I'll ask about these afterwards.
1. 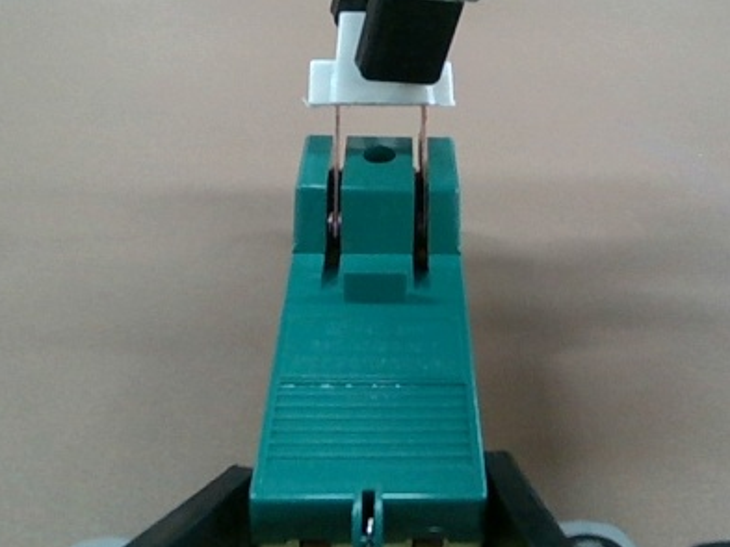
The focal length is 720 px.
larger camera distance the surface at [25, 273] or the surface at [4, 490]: surface at [25, 273]
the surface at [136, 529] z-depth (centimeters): 15.8
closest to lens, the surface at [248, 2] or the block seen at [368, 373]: block seen at [368, 373]
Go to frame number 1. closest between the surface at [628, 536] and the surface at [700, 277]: surface at [628, 536]
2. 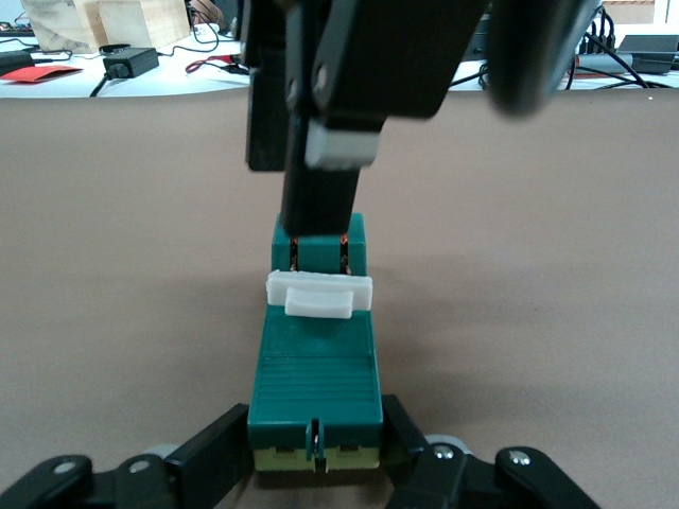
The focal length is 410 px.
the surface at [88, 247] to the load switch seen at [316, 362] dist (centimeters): 19.4
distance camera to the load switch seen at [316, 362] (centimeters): 14.3
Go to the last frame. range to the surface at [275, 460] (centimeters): 13.2
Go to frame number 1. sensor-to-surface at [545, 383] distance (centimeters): 18.6
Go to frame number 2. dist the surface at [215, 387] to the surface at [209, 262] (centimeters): 9.2
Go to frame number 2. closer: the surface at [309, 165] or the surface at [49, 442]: surface at [309, 165]
